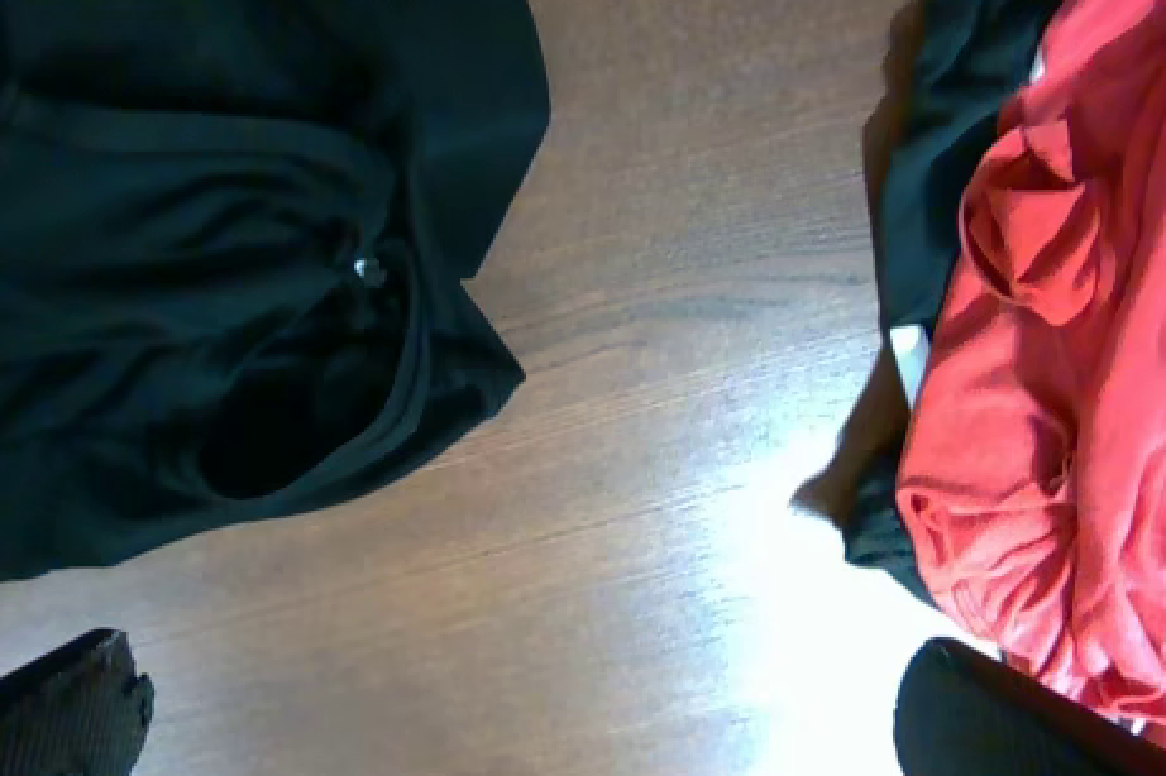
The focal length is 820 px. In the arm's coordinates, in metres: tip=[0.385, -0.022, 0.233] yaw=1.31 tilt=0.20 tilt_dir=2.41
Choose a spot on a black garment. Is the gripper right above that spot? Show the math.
Black garment: pixel (107, 332)
Going straight down, the gripper lands at: (467, 322)
Gap right in the picture ~ -0.129 m
Gap up in the picture ~ 0.002 m
Picture right, in the arm's axes = (cos(yaw), sin(yaw)) = (cos(1.31), sin(1.31)) = (0.258, 0.966)
Picture up, in the arm's axes = (-sin(yaw), cos(yaw)) = (-0.966, 0.258)
Move = gap right * picture right + gap up * picture up = -0.129 * (0.258, 0.966) + 0.002 * (-0.966, 0.258) = (-0.035, -0.124) m
New position = tip + move = (0.385, -0.022) + (-0.035, -0.124) = (0.350, -0.146) m
Distance to move = sqrt((-0.035)**2 + (-0.124)**2) = 0.129 m
Lined up (within 0.02 m)? 0.129 >= 0.02, so no
